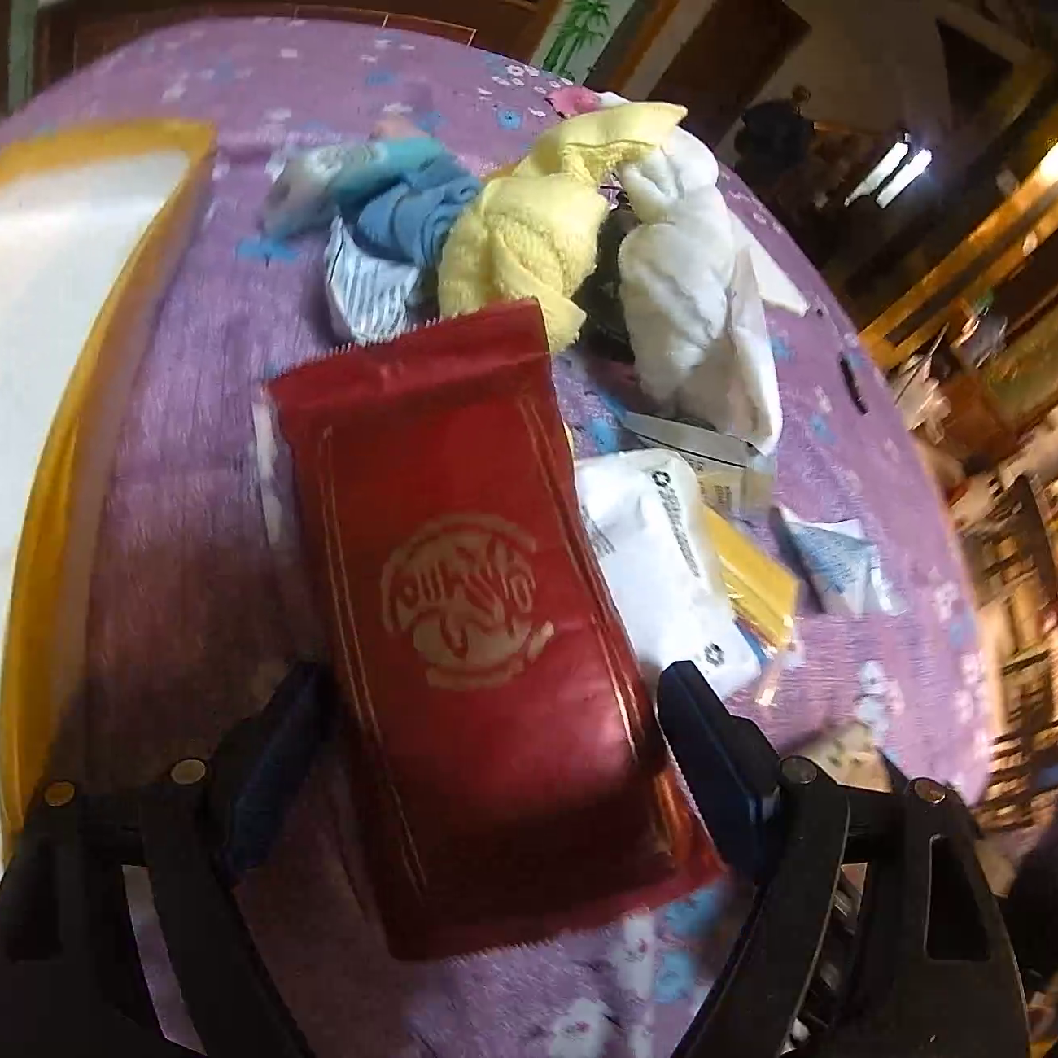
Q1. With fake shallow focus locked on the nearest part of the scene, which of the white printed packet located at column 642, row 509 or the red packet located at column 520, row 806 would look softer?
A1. The white printed packet.

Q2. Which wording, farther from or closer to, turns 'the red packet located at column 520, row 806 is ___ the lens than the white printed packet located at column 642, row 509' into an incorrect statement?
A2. Farther from.

